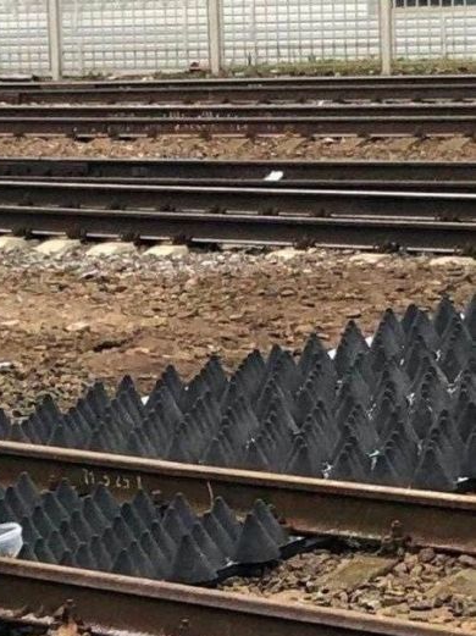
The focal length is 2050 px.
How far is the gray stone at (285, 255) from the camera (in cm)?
1345.3
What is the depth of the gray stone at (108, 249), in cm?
1402.3
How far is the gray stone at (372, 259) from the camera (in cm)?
1303.1
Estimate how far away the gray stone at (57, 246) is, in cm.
1427.3
